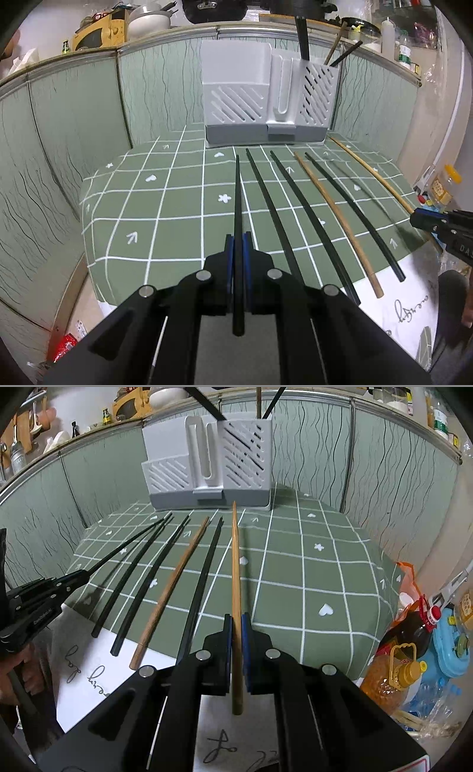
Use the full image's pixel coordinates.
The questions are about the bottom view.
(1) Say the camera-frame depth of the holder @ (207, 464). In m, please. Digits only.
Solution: 0.262
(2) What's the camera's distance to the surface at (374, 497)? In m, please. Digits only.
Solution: 0.410
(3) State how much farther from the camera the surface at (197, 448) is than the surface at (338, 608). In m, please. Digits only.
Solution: 0.082
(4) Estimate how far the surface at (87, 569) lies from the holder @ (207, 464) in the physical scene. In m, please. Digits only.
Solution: 0.269
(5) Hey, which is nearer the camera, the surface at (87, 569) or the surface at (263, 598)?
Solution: surface at (263, 598)
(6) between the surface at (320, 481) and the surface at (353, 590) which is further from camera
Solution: surface at (320, 481)
